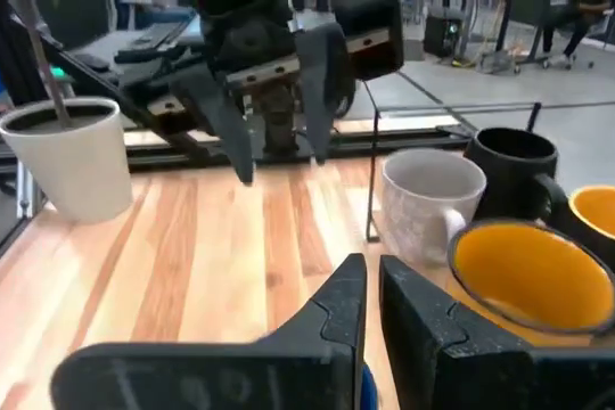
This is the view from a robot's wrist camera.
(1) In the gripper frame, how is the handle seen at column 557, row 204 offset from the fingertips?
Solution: Right: 186mm, down: 58mm, forward: 215mm.
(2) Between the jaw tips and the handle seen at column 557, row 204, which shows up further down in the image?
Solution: The jaw tips.
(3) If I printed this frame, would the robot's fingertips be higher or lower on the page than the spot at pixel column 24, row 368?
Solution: Higher.
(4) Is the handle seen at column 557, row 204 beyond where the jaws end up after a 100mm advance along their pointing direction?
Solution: Yep.
